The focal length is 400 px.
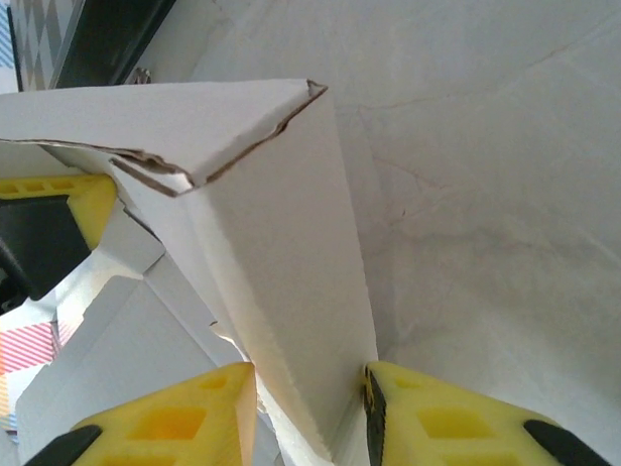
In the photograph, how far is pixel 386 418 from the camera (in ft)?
0.225

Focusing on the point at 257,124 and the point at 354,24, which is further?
the point at 354,24

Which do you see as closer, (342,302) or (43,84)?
(342,302)

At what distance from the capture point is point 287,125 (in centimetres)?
6.2

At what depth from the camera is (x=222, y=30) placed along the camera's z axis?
0.191m

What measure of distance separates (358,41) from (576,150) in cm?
7.5

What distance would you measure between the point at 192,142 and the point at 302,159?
0.71 inches

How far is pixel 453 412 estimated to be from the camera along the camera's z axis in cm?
7.0

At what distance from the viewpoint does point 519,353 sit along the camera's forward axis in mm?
102

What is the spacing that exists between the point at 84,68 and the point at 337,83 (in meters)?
0.226

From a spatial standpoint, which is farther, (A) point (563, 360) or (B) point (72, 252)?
(B) point (72, 252)

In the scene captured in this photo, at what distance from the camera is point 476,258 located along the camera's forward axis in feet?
0.356

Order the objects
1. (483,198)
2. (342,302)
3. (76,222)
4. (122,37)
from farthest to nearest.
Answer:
(122,37) → (76,222) → (483,198) → (342,302)

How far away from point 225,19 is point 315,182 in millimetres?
157

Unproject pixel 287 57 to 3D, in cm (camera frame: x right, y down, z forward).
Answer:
(-0.9, -7.0, 15.8)

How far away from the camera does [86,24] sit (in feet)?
0.753

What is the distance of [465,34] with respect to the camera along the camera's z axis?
10.5cm

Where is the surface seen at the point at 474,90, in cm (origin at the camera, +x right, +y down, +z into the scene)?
(4.3, -3.7, 10.4)

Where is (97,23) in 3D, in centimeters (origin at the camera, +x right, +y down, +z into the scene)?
(-12.7, -12.5, 23.1)

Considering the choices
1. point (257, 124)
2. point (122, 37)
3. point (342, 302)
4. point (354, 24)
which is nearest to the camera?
point (257, 124)

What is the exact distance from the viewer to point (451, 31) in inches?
4.23

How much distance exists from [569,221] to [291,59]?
0.114 metres

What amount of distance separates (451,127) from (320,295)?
0.211 ft
